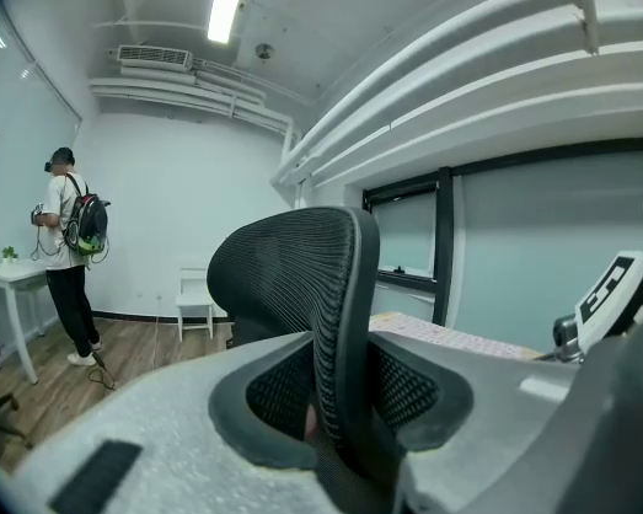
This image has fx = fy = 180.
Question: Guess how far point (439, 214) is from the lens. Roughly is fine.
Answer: 45 inches

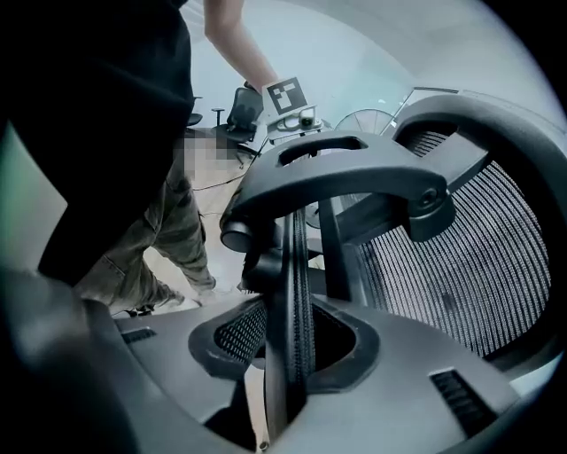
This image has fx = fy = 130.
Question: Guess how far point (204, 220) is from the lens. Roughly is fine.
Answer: 44 inches

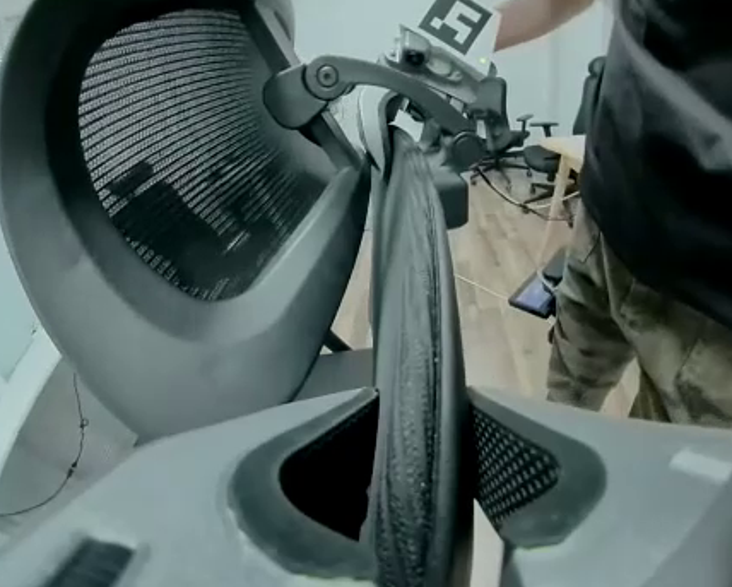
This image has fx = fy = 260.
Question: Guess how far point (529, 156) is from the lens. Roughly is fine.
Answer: 57 inches

